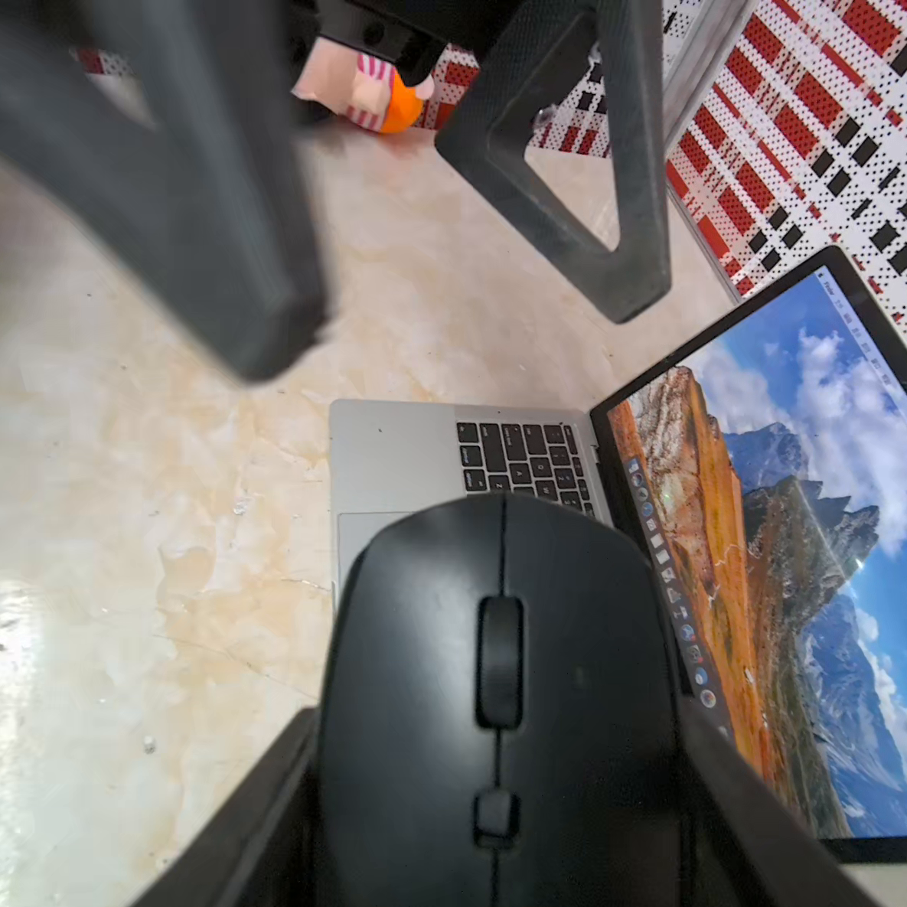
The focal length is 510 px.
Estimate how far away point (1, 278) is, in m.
0.337
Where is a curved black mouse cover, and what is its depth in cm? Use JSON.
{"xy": [497, 735], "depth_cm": 7.4}
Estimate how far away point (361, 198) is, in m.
0.492
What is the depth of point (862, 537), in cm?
27.9
